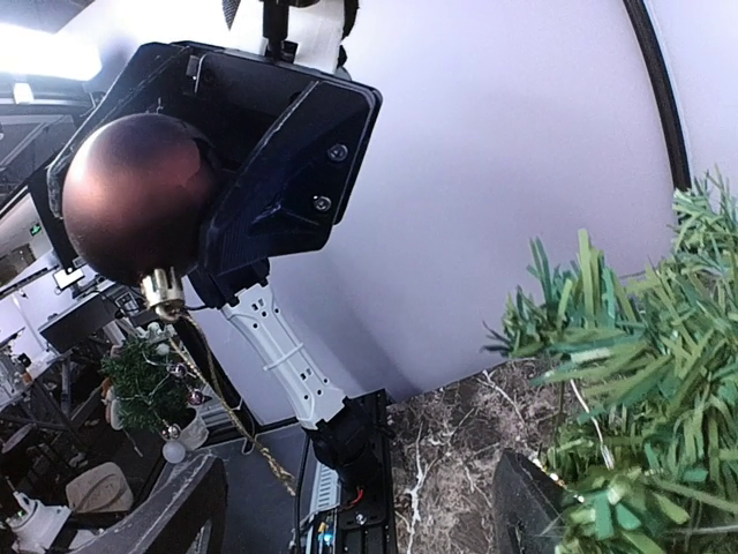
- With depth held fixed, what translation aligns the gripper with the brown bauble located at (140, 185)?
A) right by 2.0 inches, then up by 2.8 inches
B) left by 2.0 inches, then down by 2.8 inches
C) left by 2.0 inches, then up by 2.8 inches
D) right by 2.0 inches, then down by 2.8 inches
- C
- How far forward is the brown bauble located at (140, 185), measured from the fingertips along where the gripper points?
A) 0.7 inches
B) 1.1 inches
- A
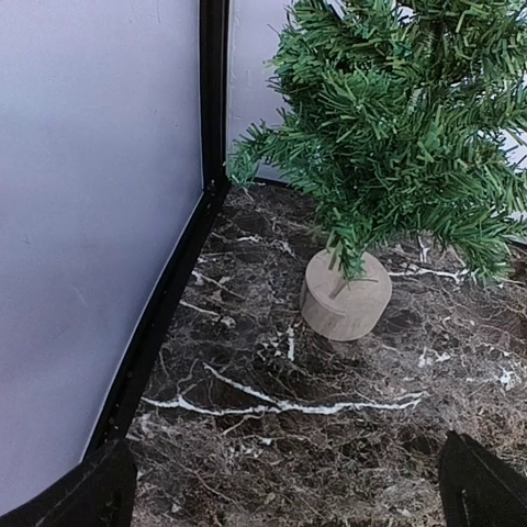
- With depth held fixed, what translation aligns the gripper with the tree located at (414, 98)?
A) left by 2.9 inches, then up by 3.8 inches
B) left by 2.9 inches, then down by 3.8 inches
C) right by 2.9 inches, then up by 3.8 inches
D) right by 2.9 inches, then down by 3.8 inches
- C
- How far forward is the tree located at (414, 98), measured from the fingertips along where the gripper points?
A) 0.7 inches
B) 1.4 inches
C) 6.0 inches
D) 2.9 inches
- C
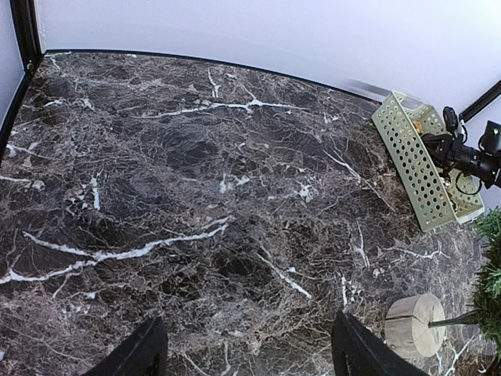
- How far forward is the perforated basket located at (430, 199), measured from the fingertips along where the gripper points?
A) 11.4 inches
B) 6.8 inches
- A
